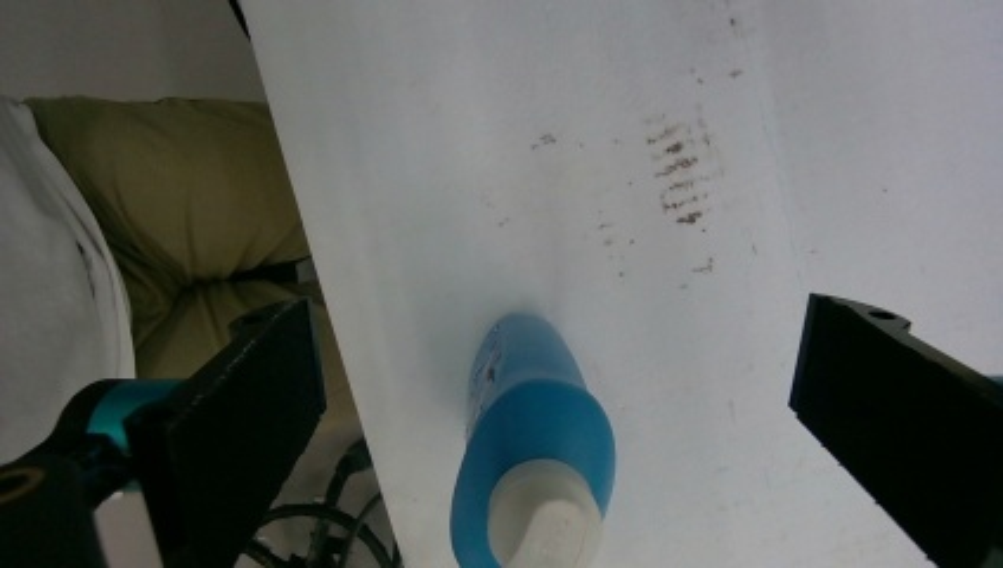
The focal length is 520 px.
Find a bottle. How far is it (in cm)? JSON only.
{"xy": [533, 481], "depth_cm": 14.1}
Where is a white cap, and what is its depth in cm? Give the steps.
Location: (545, 519)
Edges: (490, 513), (599, 513)
Apparent size = 599 - 490 = 109 px
Actual size ≈ 3.0 cm
Distance = focal length × actual size / apparent size = 520 × 3.0 / 109 = 14.3 cm
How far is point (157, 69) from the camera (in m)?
0.969
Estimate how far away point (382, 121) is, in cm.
32.1
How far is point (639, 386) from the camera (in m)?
0.337
